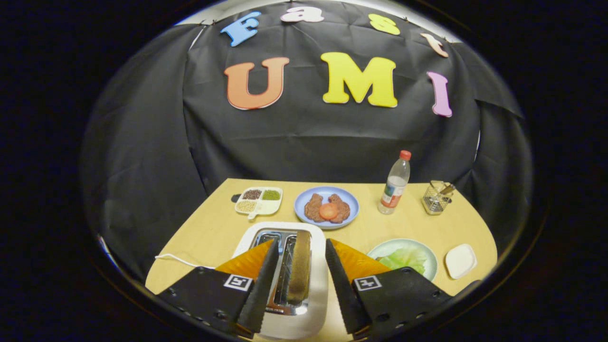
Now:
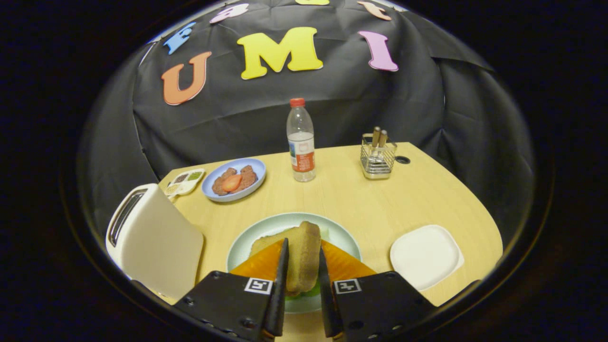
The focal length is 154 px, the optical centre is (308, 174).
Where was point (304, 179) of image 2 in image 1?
[387, 212]
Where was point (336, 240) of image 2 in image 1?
[425, 258]
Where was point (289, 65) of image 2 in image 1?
[370, 98]
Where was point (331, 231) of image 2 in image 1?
[421, 251]
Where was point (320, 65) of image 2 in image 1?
[395, 104]
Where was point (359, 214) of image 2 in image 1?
[428, 239]
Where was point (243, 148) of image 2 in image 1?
[312, 171]
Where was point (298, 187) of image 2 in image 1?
[384, 218]
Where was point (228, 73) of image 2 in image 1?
[308, 90]
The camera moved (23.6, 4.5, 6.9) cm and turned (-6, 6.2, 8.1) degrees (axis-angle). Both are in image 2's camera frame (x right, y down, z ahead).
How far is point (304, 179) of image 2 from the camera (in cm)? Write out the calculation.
Same point in image 1: (387, 212)
Lens distortion: too large to triangulate
Estimated depth ≈ 40.0 cm
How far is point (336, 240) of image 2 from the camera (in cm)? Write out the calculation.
Same point in image 1: (425, 258)
Lens distortion: too large to triangulate
Estimated depth ≈ 21.8 cm
